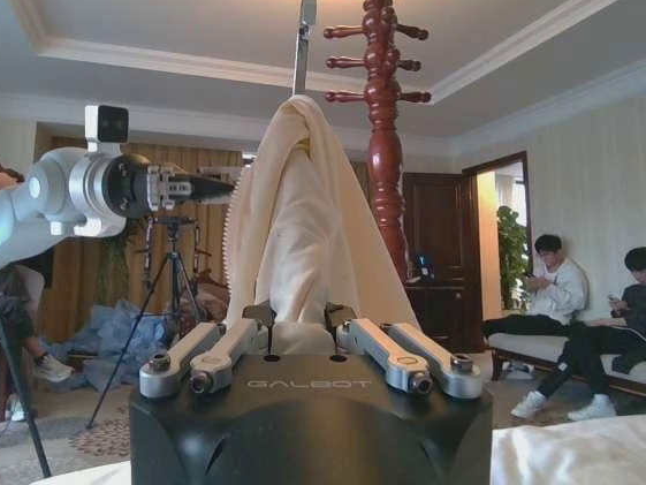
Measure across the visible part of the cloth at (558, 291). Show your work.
Physical size ≈ 49.4 cm
Edges: (555, 318), (563, 261)
Size in the image = sqrt((563 - 555)^2 + (318 - 261)^2) = 58 px
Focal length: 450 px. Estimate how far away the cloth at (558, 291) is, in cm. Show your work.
Depth = focal length * physical size / size in the image = 450 * 49.4 / 58 = 383.3 cm
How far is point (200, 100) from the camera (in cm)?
429.1
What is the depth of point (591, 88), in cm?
377.4
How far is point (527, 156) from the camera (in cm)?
441.6
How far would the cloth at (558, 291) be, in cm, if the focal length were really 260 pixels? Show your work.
Depth = focal length * physical size / size in the image = 260 * 49.4 / 58 = 221.4 cm
